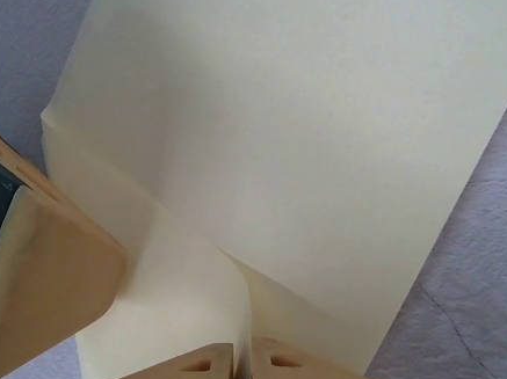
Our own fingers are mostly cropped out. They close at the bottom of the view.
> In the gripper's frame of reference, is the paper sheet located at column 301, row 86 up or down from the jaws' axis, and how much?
Up 50 mm.
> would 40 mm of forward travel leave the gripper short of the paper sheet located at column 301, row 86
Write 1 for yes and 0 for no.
0
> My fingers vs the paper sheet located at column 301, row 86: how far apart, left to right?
Right 12 mm.
